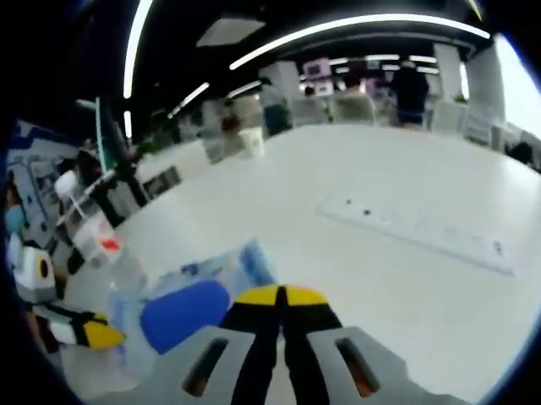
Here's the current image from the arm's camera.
Input: i need the depth for the flat white strip seen at column 418, row 225
Reply in plain English.
Output: That's 6.4 inches.
Input: Is the point at column 361, row 135 nearer the camera than the packet seen at column 191, row 308, or is it the reverse? Reply in plain English.
Output: Looks like the packet seen at column 191, row 308.
Input: From the camera, how far is the point at column 244, row 86? Reply in plain English.
Output: About 168.2 inches.
Input: Tell me the distance between the camera and the point at column 329, row 89. Reply in plain English.
Output: It's about 101.1 inches away.
Input: Work out how far the point at column 239, row 279 is from the camera's viewpoint. Reply in plain English.
Output: Maybe 5.9 inches.
Input: Which object has the greater depth, the point at column 335, row 127 or the point at column 227, row 237? Reply in plain English.
Output: The point at column 335, row 127 sits farther back.
